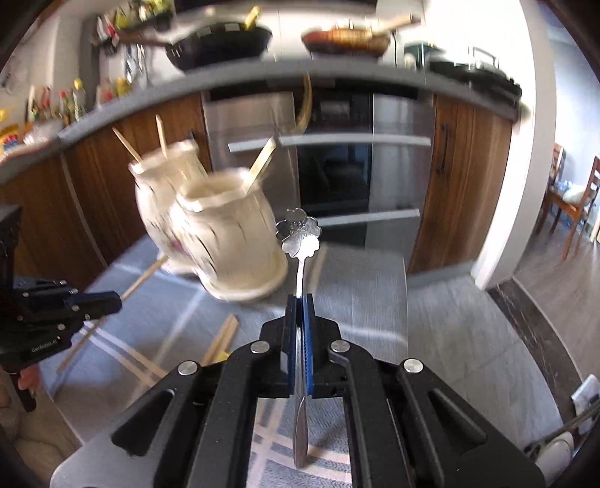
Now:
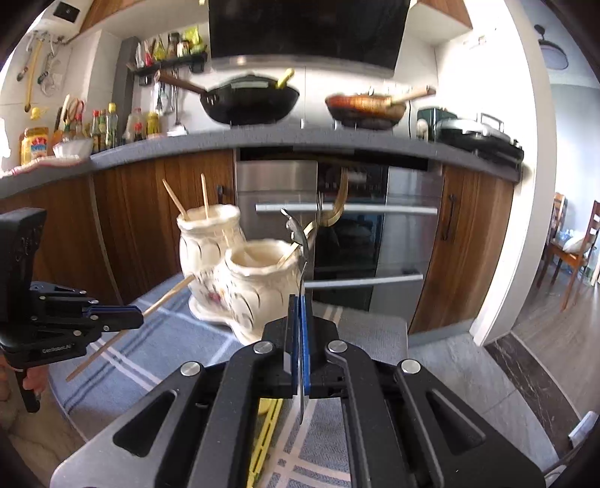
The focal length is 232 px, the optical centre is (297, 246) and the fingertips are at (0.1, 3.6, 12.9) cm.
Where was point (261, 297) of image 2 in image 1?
[218, 235]
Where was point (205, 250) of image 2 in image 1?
[159, 192]
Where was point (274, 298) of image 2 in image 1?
[234, 235]
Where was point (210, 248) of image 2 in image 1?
[165, 189]
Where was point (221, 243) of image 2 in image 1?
[177, 181]
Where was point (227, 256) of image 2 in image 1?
[177, 193]
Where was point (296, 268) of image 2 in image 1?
[259, 195]
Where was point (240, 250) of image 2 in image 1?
[200, 187]
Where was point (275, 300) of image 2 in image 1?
[236, 237]
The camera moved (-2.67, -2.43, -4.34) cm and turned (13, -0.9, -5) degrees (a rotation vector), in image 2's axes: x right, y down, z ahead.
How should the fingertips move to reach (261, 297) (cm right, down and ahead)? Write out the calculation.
In image 1: (218, 235)
Lens distortion: small
Without the rotation = (218, 235) rotated by (-13, 0.9, 5) degrees = (220, 281)
Parallax in x = 220 − 261 = -41 px
Pixels from centre = 220 − 297 = -77 px
Depth = (focal length × move right − pixels from centre × move ahead) / parallax = (232 × (-2.67) − (-77) × (-4.34)) / (-41) = (-619.44 − 334.18) / (-41) = -953.62 / (-41) = 23.3 cm
Right of the camera ≈ -3.7 cm
Down from the camera ≈ 5.3 cm
From the fingertips = (right, down, depth) − fingertips = (-3.7, 5.3, 23.3) − (0.1, 3.6, 12.9) = (-3.8, 1.7, 10.4) cm
Is that point where the fingertips would close? no
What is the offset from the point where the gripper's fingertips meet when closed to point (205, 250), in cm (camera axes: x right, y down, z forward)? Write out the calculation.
In image 1: (159, 192)
Lens distortion: too large to triangulate
Depth by eye ≈ 25.1 cm
Right of the camera ≈ -10.5 cm
Down from the camera ≈ 0.5 cm
From the fingertips = (right, down, depth) − fingertips = (-10.5, 0.5, 25.1) − (0.1, 3.6, 12.9) = (-10.6, -3.1, 12.2) cm
Is that point where the fingertips would close? no
